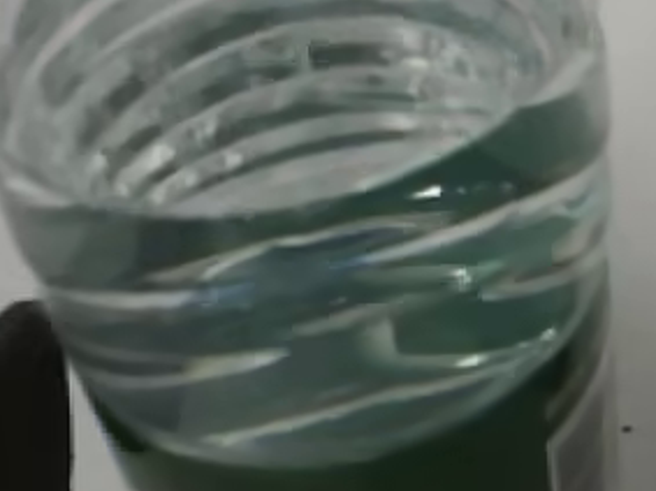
Not the pixel distance, the real one: how far is the surface at <378, 323> from the surface at <316, 353>?
Answer:
0.6 cm
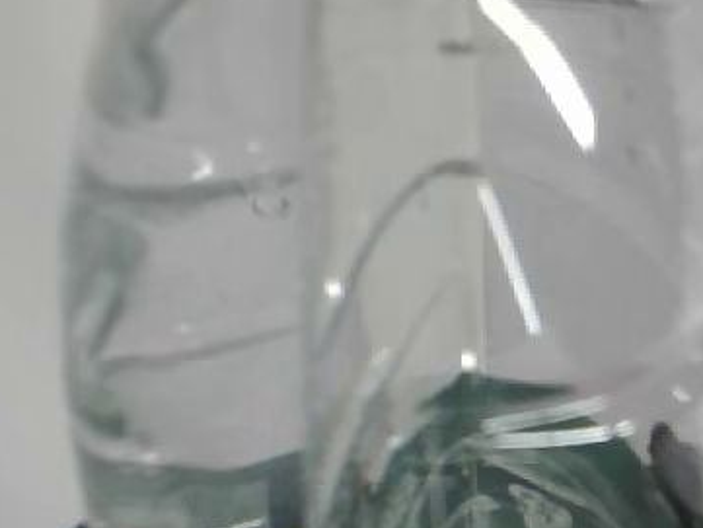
Not the pixel distance, the real one: how far is the surface at <14, 392> from the surface at <39, 106>?
Answer:
11.0 cm
